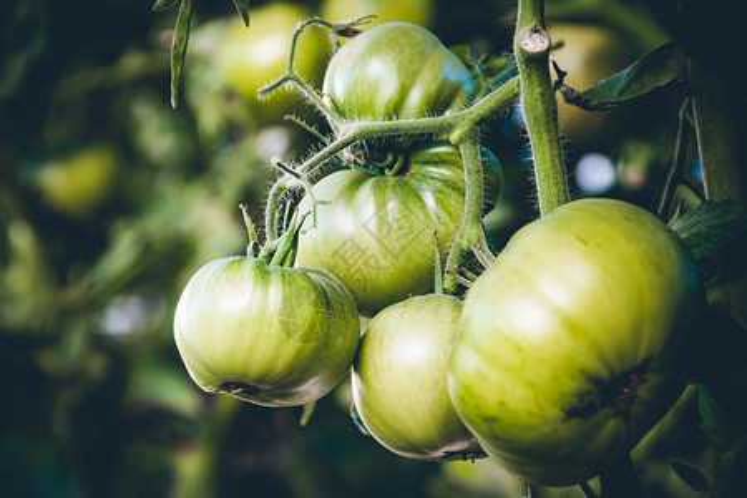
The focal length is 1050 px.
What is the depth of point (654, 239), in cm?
33.0
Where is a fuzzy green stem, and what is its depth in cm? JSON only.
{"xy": [472, 211], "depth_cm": 39.3}
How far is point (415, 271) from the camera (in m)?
0.420
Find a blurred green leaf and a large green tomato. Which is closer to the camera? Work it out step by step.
Blurred green leaf: at (634, 78), depth ≈ 40.5 cm
Large green tomato: at (575, 339), depth ≈ 32.1 cm
Depths: 32.1 < 40.5
Closer to the camera: large green tomato
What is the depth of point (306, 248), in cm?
43.1
